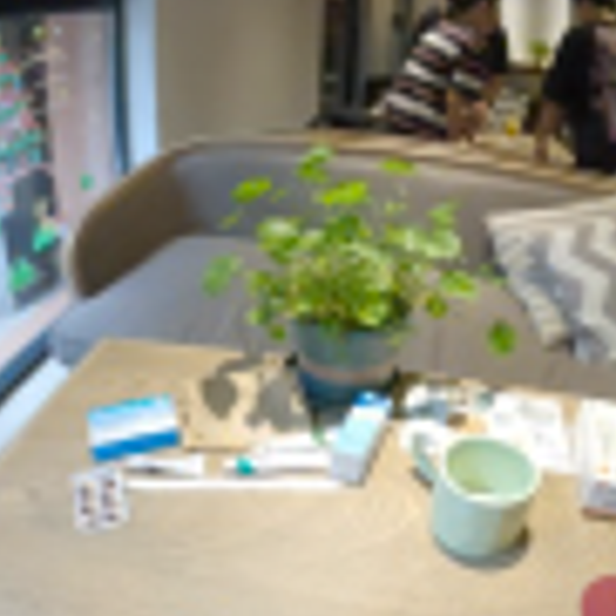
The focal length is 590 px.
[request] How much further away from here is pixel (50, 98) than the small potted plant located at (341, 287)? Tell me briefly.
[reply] The range offset of pixel (50, 98) beyond the small potted plant located at (341, 287) is 0.88 meters.
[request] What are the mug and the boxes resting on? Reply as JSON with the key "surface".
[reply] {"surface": "light wooden table"}
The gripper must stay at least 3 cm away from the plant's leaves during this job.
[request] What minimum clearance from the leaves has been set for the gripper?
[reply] 3 cm
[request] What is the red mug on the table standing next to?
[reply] The mug on the table is pale green, not red, and it stands near some papers.
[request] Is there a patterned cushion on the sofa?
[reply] Yes, there is.
